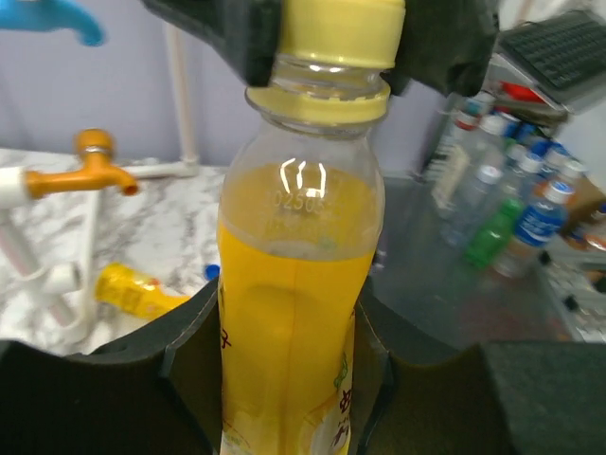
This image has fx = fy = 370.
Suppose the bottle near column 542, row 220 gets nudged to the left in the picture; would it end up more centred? yes
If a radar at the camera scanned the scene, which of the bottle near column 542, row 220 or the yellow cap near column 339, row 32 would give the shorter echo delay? the yellow cap
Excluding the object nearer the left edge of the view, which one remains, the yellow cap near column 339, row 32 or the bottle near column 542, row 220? the bottle
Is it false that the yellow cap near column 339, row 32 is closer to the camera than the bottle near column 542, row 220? no
